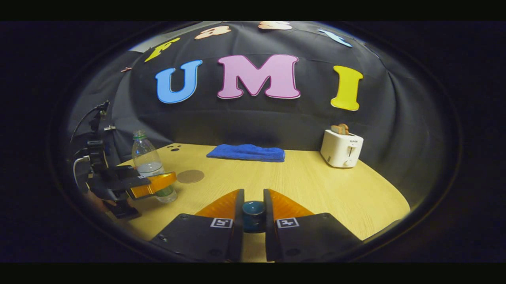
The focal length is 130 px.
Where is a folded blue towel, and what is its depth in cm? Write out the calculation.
Pixel: (246, 152)
Edge pixels: (212, 149), (285, 154)
Apparent size = sqrt((285 - 212)^2 + (154 - 149)^2) = 73 px
Actual size ≈ 36.3 cm
Depth = focal length * actual size / apparent size = 130 * 36.3 / 73 = 64.6 cm
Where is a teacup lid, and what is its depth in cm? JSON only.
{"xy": [253, 208], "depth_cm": 10.1}
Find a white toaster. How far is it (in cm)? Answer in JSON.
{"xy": [341, 148], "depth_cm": 41.5}
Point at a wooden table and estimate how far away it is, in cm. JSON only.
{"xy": [316, 189], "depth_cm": 33.1}
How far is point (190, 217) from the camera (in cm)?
6.8
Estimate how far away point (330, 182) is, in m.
0.356
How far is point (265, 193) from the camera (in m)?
0.129
